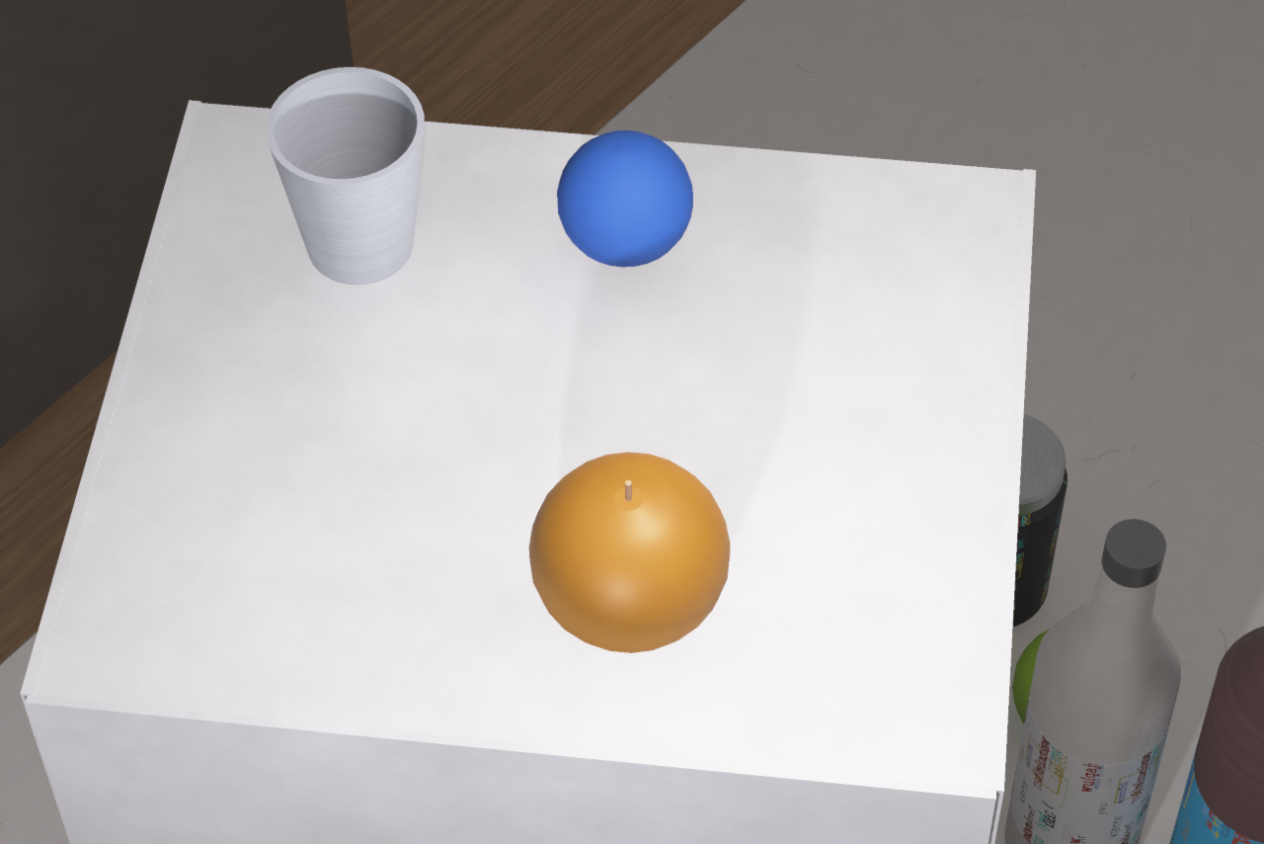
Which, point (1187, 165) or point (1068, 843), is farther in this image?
point (1187, 165)

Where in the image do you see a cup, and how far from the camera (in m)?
[349,144], 1.265 m

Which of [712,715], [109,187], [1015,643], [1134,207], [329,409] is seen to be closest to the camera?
[712,715]

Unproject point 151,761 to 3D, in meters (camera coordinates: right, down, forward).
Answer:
(-0.189, 0.134, 1.169)

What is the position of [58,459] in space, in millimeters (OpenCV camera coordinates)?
(-559, 36, 2897)

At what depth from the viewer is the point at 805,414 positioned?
4.012 ft

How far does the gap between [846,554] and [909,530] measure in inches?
1.12

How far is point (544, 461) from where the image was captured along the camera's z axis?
1.210 meters

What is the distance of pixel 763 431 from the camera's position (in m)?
1.218

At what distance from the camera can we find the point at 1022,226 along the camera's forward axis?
1.282 metres

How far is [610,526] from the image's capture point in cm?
110.6

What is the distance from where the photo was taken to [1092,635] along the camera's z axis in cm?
152.1

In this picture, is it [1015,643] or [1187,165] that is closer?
[1015,643]

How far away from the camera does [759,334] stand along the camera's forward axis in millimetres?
1248

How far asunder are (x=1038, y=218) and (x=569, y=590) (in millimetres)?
953

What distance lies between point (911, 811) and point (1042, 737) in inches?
18.44

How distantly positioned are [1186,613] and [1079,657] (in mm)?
295

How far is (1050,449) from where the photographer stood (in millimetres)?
1713
